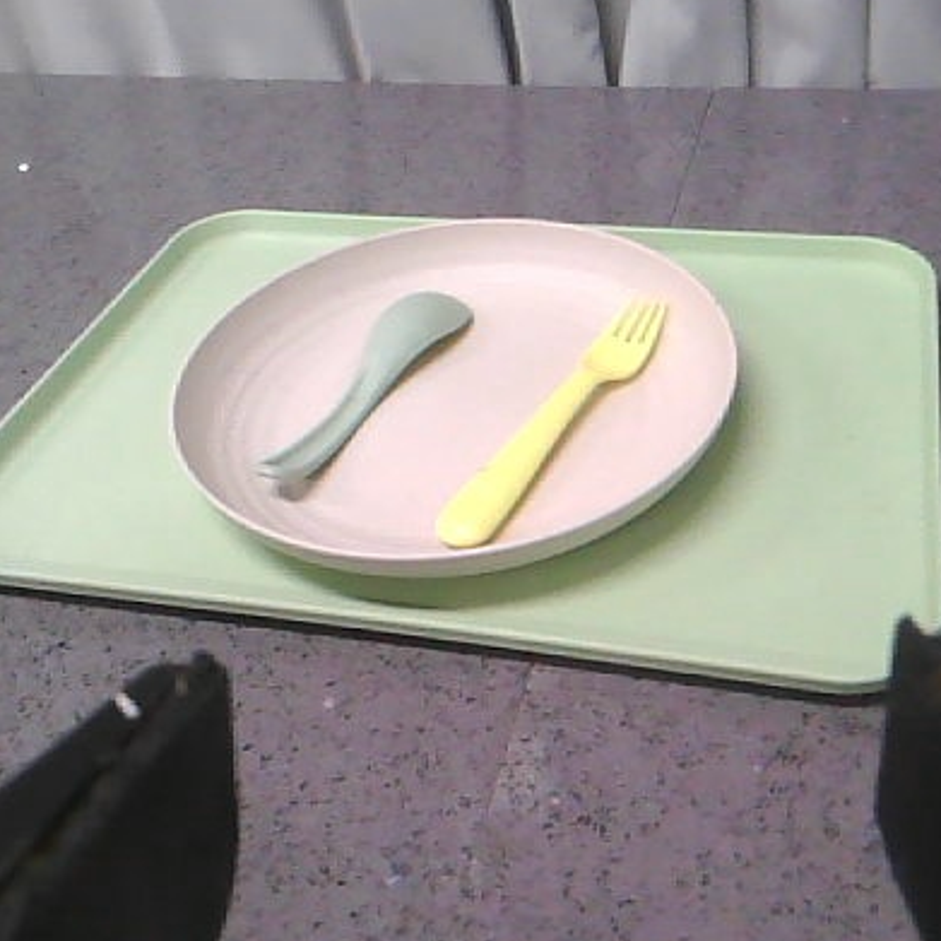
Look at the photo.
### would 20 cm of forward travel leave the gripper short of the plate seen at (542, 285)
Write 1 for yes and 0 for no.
1

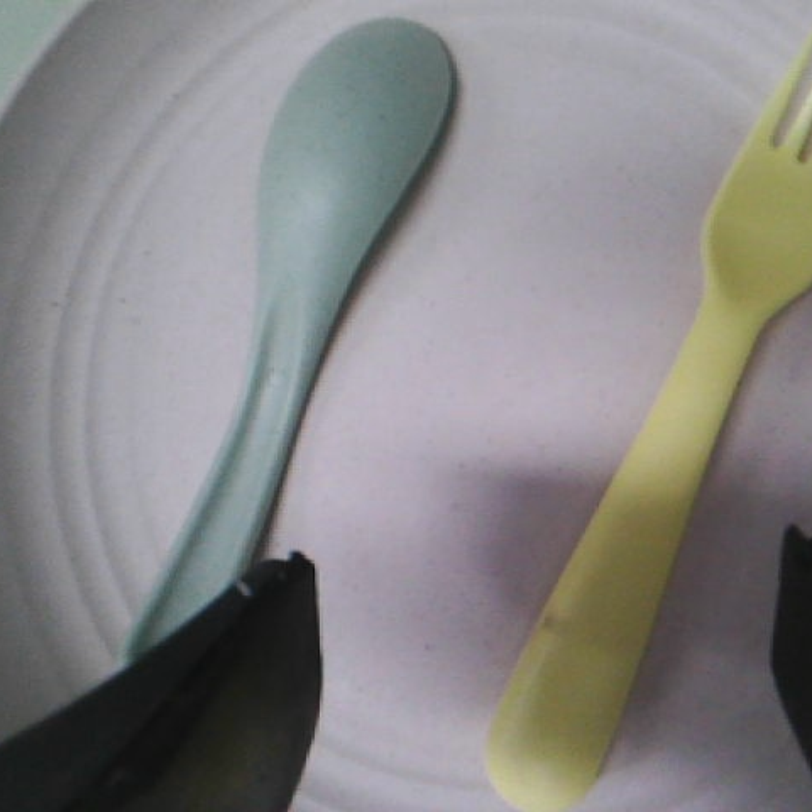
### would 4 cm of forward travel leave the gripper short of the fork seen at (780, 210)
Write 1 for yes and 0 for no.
1

